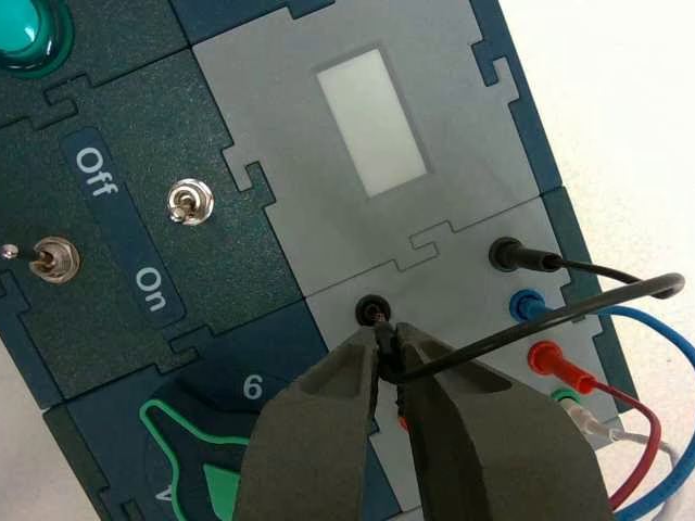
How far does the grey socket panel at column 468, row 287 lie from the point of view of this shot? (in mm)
180 mm
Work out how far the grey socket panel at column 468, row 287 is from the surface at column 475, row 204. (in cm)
3.2 cm
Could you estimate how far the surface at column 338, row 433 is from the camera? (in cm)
7.4 cm
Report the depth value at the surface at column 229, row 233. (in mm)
173 mm
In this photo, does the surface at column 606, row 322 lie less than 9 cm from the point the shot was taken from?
no
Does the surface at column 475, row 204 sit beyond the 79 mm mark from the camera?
yes
